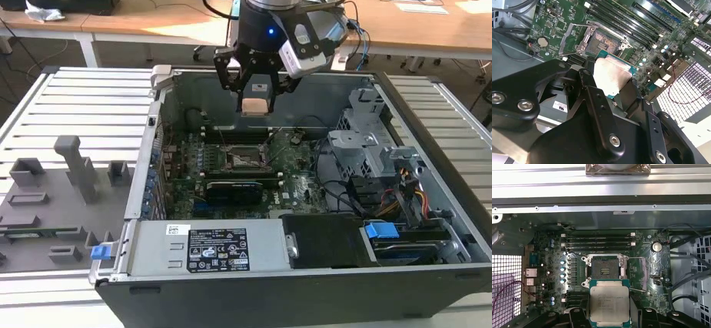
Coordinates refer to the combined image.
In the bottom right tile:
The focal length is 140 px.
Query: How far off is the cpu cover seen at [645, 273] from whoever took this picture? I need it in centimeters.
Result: 30.1
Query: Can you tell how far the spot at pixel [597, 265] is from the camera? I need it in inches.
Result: 11.8
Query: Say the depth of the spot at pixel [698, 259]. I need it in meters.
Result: 0.297
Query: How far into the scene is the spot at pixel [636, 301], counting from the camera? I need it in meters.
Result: 0.132
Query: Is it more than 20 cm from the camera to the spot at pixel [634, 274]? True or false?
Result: True
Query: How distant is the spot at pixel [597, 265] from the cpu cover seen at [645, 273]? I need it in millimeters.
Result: 105
